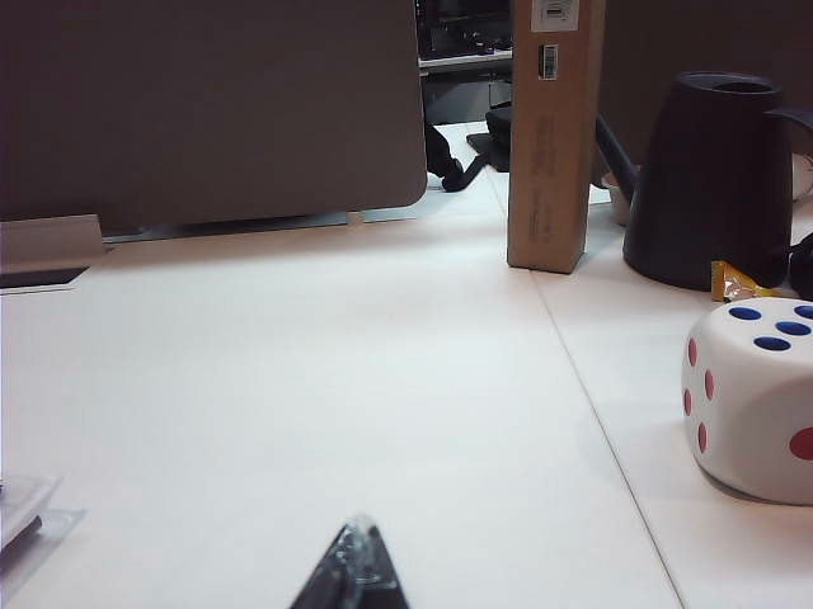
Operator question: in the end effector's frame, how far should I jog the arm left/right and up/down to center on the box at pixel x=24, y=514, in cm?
Left 20.1 centimetres and down 17.5 centimetres.
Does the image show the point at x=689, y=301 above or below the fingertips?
Above.
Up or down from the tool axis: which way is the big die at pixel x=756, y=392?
Down.
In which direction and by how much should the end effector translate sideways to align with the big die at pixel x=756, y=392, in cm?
Right 16.7 centimetres.
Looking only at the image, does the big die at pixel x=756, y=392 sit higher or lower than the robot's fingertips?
Higher.
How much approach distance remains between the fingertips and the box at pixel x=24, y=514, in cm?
13.7 centimetres.
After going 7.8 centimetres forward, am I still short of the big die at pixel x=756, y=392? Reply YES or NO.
YES.
